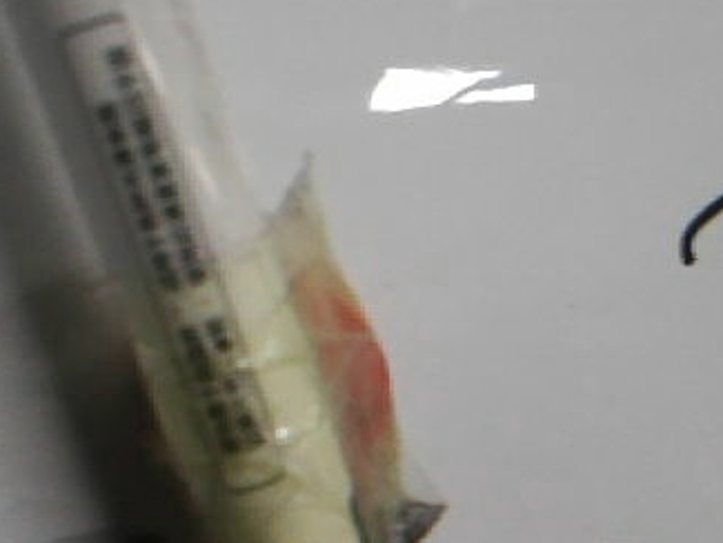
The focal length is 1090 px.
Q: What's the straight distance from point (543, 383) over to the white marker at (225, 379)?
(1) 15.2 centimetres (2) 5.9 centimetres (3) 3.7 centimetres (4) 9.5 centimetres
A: 2
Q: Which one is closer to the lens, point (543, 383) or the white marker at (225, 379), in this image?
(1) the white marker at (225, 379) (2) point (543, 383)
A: 1
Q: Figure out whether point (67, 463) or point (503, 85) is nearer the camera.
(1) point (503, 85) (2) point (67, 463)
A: 2
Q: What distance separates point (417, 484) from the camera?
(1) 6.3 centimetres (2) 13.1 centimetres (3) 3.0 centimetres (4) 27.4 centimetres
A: 2
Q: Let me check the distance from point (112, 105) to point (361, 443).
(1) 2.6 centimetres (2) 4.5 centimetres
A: 2
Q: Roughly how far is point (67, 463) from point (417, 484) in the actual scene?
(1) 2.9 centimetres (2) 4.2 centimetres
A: 2
